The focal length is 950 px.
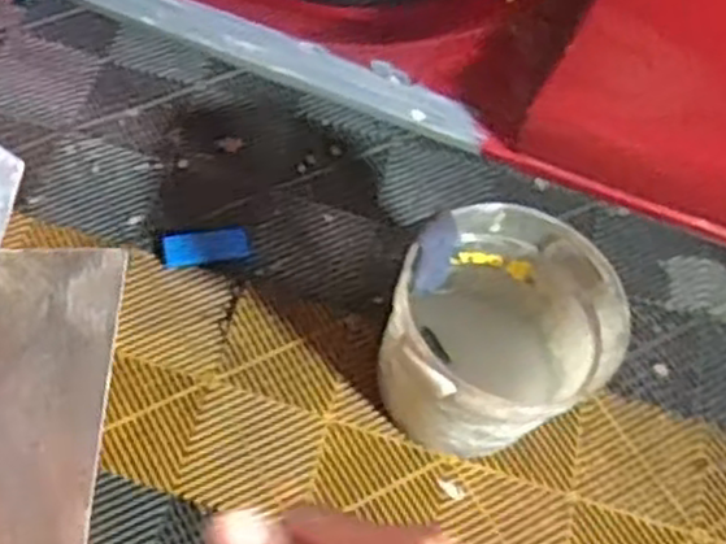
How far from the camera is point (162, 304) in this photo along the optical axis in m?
1.529

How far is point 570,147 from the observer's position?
63.94 inches

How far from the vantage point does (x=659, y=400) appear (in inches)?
63.69

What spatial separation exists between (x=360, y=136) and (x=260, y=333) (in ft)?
1.419

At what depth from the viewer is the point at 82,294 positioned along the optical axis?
32.4 centimetres

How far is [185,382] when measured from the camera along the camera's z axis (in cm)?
147.8

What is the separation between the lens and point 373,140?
1.735 m

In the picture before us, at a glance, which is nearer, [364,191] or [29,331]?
[29,331]

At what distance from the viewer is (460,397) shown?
4.179 feet

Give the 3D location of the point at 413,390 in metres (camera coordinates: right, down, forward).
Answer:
(0.067, 0.173, 1.423)

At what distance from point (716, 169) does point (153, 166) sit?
88.5 cm

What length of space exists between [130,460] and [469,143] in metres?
0.691

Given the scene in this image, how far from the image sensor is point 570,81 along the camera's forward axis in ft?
5.136

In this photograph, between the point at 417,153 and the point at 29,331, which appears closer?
the point at 29,331

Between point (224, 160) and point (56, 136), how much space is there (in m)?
0.310

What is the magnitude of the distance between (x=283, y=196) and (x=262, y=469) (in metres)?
0.470

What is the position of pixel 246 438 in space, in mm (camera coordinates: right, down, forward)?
(-186, 258, 1468)

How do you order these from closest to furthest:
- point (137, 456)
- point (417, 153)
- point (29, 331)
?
point (29, 331) < point (137, 456) < point (417, 153)

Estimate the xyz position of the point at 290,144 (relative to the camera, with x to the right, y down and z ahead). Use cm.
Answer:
(-13.3, -22.5, 167.0)

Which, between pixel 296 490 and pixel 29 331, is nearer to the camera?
pixel 29 331

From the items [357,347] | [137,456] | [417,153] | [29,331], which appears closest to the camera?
[29,331]

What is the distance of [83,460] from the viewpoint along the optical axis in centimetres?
33.1

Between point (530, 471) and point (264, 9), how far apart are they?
0.822 m
